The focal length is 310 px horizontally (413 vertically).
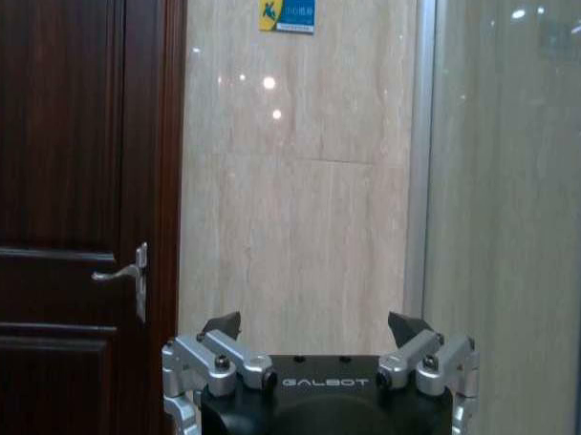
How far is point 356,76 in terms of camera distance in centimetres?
67.4

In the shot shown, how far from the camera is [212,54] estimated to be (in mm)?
671

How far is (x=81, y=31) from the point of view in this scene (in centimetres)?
75.7

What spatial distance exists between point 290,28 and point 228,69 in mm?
151

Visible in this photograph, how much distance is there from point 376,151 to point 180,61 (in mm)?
445

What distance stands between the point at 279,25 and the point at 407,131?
33.0 cm

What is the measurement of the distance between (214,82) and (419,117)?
1.467 ft

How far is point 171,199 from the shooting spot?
0.658 meters

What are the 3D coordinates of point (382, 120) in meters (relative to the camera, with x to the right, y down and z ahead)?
(0.204, -0.161, 0.676)

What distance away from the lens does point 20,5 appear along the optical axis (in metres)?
0.755

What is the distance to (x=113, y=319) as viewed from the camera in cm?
77.7

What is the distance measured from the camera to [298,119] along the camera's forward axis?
675 mm

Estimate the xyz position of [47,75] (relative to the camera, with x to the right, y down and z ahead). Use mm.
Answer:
(-588, -258, 760)

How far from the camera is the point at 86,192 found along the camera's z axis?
768 millimetres

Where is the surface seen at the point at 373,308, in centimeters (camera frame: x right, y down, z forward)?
(18.5, 15.3, 68.5)

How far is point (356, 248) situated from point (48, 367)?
2.604ft

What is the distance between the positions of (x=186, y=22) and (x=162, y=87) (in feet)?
0.377

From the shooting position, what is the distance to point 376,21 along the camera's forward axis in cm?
67.2
